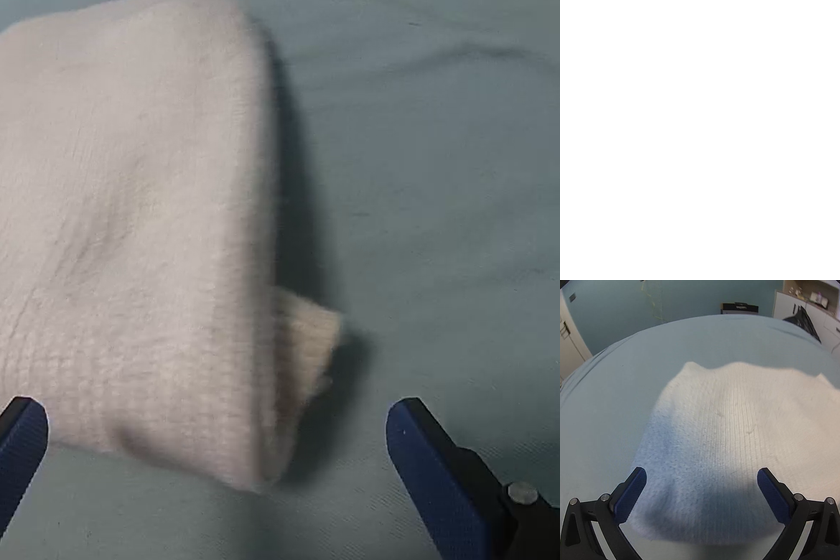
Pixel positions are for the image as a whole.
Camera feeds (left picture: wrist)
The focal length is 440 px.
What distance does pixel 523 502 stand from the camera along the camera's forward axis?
74 mm

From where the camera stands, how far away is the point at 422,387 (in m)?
0.189

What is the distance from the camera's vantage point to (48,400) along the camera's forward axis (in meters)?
0.153

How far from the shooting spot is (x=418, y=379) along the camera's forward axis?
0.625 feet

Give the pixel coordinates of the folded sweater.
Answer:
[73, 224]

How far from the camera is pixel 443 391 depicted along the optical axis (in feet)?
0.612
